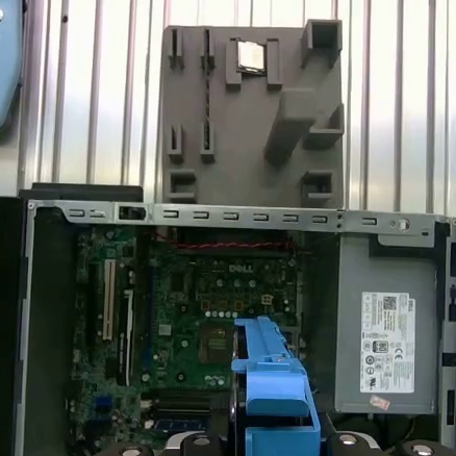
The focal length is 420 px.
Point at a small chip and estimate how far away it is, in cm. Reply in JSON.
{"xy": [253, 54], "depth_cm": 47.0}
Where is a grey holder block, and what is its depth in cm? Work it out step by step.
Location: (248, 116)
Opposite edges: (159, 114), (345, 114)
Apparent size = 345 - 159 = 186 px
Actual size ~ 20.8 cm
Depth = focal length * actual size / apparent size = 420 * 20.8 / 186 = 47.0 cm
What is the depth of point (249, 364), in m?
0.147
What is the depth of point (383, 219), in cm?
31.0
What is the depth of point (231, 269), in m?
0.457
